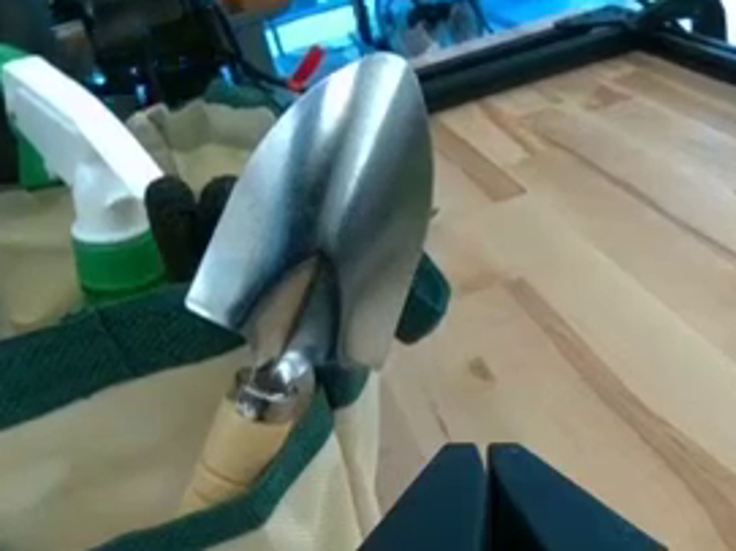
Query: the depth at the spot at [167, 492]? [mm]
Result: 204
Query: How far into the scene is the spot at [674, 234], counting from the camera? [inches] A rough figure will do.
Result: 18
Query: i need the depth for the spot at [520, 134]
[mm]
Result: 645
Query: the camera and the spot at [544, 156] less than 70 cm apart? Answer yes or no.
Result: Yes
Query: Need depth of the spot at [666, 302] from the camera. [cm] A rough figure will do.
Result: 41
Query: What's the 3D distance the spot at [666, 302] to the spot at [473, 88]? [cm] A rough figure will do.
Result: 38
